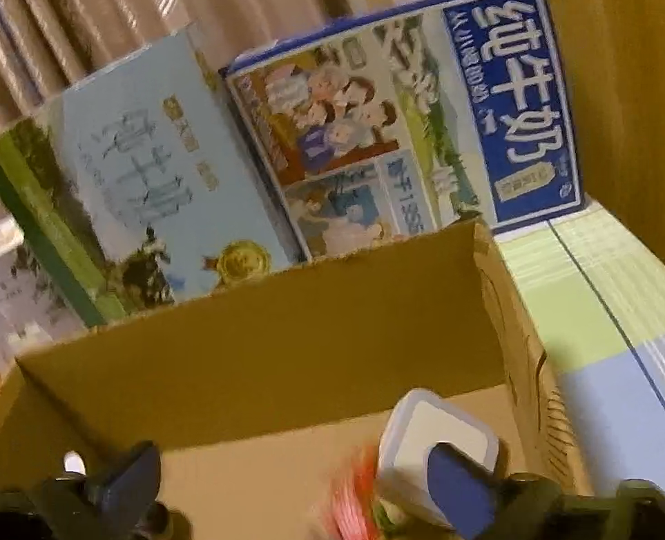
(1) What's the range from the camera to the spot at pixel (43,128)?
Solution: 34.0 cm
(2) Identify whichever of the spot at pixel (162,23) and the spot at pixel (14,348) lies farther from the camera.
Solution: the spot at pixel (162,23)
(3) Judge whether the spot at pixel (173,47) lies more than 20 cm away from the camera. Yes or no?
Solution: yes
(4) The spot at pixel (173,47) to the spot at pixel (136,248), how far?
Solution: 16.8 cm
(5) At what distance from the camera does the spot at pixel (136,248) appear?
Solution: 40.5 cm
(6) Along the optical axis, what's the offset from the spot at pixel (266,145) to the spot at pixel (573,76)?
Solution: 6.3 cm
